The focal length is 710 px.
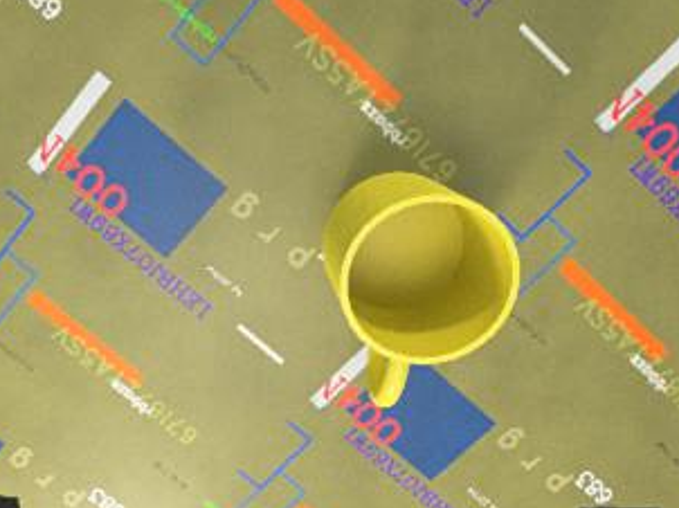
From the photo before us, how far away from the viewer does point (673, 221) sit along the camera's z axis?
424mm

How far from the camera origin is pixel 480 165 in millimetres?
403

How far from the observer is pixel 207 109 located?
377 millimetres

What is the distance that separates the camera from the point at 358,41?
38.0 cm

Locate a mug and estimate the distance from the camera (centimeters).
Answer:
[417,275], 40.9 centimeters

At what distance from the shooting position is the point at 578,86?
40.1 cm

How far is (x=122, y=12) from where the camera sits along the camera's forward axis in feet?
1.180

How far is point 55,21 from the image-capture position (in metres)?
0.356
